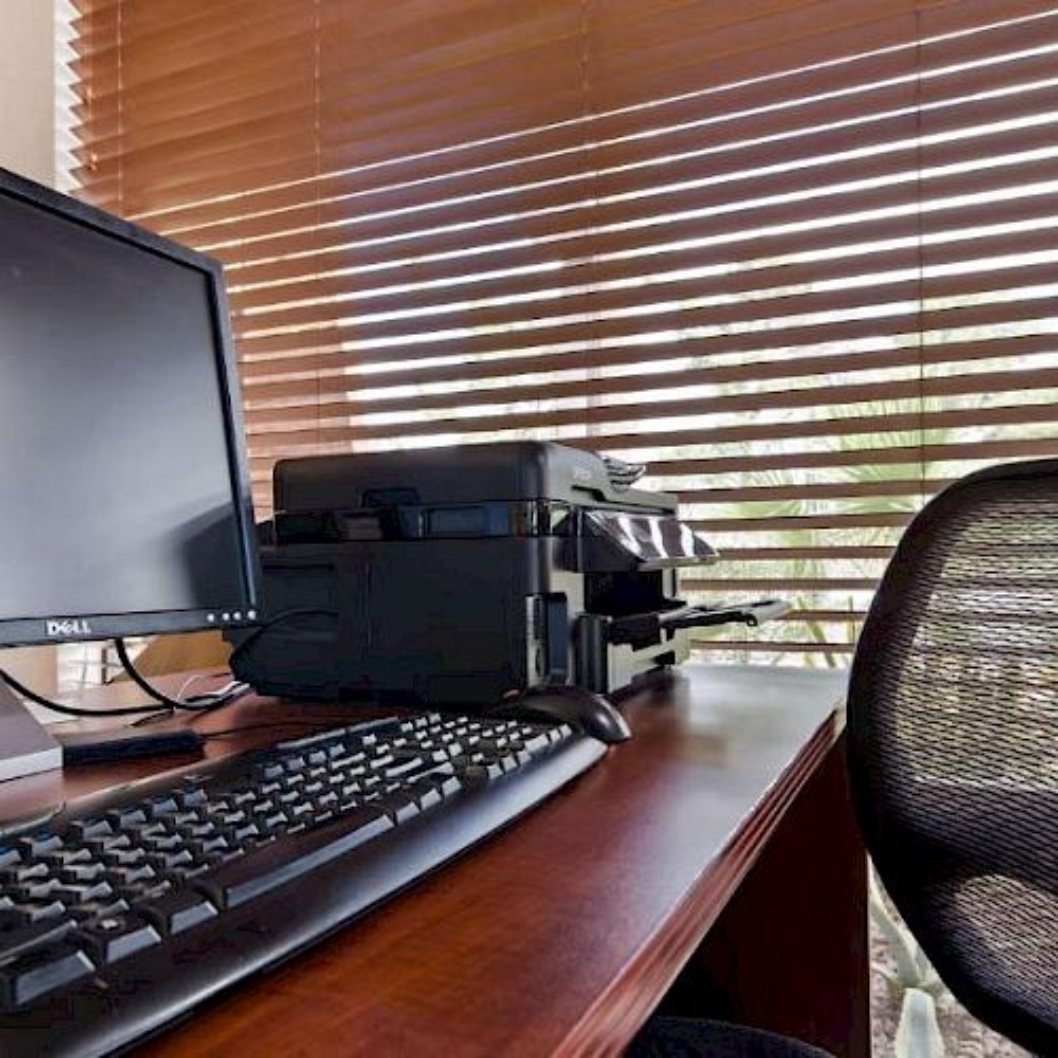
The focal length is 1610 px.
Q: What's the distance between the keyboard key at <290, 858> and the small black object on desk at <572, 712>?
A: 1.2 ft.
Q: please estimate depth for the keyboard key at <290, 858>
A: 2.9 ft.
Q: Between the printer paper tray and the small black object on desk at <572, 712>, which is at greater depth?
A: The printer paper tray.
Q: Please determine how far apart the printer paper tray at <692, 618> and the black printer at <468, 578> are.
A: 0.7 ft.
